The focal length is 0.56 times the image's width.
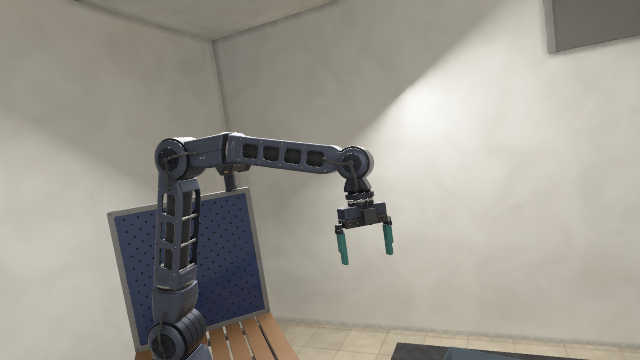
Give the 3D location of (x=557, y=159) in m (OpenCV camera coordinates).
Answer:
(1.507, -0.130, 2.326)

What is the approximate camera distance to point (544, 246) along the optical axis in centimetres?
242.9

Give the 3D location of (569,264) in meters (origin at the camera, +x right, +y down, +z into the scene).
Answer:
(1.624, 0.550, 2.386)

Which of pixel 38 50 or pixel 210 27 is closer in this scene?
pixel 38 50

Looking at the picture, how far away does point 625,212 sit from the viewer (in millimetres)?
2225

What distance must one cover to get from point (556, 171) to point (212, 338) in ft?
7.330

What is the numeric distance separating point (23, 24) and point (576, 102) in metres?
3.139

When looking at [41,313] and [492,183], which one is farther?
[492,183]

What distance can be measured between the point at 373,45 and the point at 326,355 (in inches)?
91.28

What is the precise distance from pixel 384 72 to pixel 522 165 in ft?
3.723

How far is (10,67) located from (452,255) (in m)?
2.873

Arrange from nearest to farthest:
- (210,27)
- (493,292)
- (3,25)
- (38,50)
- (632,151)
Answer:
(3,25), (38,50), (632,151), (493,292), (210,27)

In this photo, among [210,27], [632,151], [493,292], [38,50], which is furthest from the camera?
[210,27]

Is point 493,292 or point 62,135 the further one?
point 493,292

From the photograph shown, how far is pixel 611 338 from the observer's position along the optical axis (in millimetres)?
2353

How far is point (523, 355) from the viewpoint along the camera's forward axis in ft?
4.239

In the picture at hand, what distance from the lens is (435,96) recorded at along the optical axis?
8.405 feet

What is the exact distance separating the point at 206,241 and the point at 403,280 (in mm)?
1802

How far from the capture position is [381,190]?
2820 millimetres

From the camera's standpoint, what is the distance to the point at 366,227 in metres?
2.915

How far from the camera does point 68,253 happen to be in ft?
6.524

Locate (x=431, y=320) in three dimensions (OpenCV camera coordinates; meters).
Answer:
(0.856, 1.079, 2.814)

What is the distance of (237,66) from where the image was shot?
10.407ft
